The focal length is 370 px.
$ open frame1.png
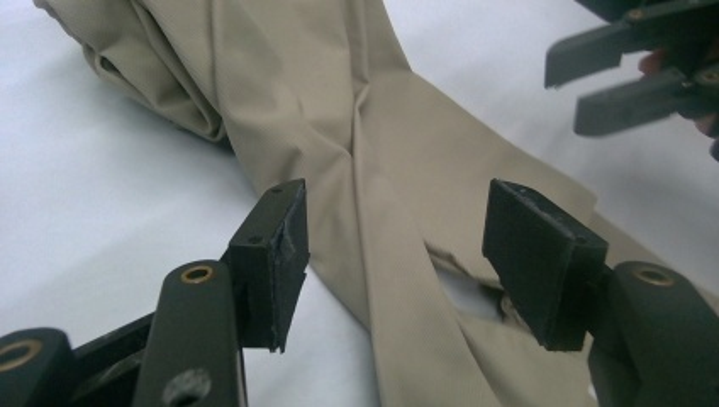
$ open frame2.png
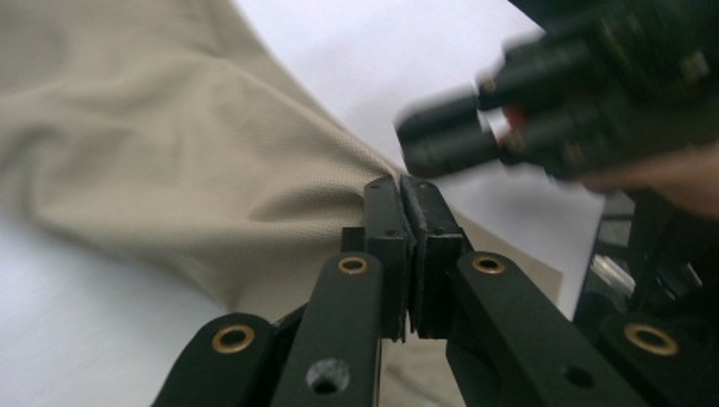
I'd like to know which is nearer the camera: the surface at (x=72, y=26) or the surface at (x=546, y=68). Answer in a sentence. That's the surface at (x=546, y=68).
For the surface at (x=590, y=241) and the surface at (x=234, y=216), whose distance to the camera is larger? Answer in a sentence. I'd go with the surface at (x=590, y=241).
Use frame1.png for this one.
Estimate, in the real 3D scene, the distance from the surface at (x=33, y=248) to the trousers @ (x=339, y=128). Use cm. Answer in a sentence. It comes to 13.7 centimeters.
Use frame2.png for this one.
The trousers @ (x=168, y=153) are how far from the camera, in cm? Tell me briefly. Estimated at 18.1 centimeters.
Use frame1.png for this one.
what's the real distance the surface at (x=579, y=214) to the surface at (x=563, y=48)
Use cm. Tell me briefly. Close to 10.0 centimeters.
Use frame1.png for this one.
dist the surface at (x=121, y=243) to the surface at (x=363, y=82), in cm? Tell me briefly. Estimated: 15.4 centimeters.
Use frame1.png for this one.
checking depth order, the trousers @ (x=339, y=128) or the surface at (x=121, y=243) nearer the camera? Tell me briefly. Going with the surface at (x=121, y=243).
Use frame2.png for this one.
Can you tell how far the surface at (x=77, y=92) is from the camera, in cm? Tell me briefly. About 17.4 centimeters.
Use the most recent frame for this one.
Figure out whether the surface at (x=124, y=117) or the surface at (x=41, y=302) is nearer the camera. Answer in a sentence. The surface at (x=41, y=302) is closer to the camera.
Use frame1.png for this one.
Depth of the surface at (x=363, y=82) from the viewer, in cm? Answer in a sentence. I'd say 22.4 centimeters.
